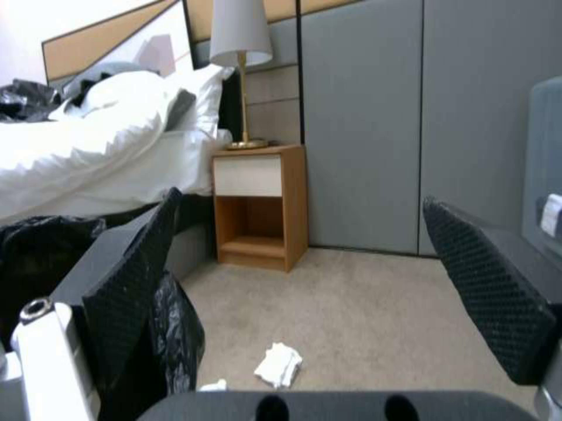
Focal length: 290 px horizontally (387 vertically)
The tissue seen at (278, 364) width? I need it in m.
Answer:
0.098 metres
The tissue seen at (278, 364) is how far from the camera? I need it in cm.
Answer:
74.8 centimetres
